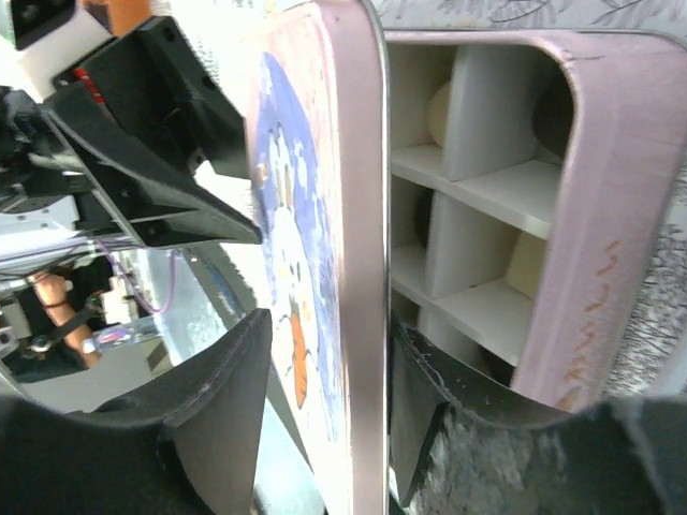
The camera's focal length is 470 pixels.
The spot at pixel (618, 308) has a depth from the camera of 0.159 meters.
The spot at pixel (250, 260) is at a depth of 0.470 meters.
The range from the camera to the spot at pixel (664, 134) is 0.133 meters.
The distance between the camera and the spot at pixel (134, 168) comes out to 0.235 meters.
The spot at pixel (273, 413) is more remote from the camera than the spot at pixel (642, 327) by 0.353 meters.
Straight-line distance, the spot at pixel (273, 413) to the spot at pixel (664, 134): 0.466 meters.
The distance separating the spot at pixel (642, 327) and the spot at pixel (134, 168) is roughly 0.233 meters.
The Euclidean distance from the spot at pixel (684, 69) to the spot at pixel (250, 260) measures 0.393 meters.
